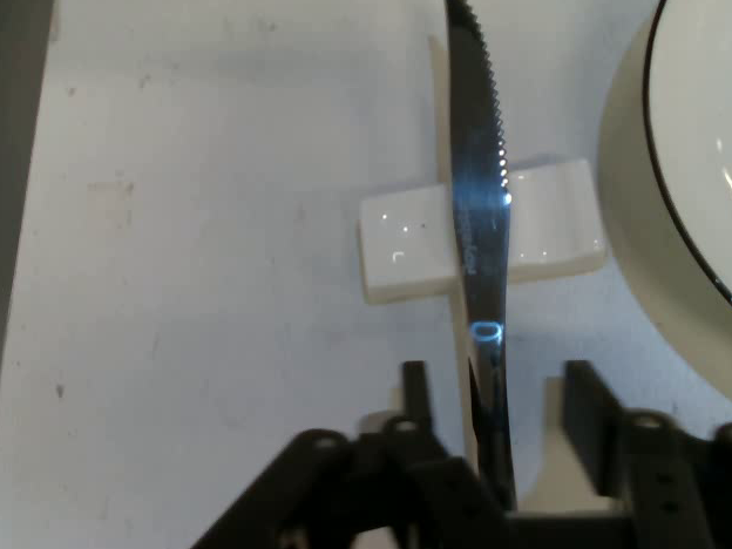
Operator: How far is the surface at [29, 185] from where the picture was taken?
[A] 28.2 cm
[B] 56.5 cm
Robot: [A] 28.2 cm
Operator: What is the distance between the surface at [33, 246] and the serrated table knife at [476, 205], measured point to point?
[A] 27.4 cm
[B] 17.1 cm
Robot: [B] 17.1 cm
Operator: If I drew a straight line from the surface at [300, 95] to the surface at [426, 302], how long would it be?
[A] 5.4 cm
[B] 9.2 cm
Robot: [B] 9.2 cm
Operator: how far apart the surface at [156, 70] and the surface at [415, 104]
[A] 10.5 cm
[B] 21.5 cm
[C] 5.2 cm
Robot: [A] 10.5 cm
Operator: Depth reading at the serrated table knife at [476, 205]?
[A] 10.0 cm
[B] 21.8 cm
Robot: [B] 21.8 cm
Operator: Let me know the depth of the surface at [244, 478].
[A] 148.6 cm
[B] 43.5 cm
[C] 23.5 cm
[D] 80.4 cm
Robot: [C] 23.5 cm
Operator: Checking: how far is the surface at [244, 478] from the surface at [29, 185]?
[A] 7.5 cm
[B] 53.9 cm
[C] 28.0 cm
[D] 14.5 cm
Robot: [D] 14.5 cm
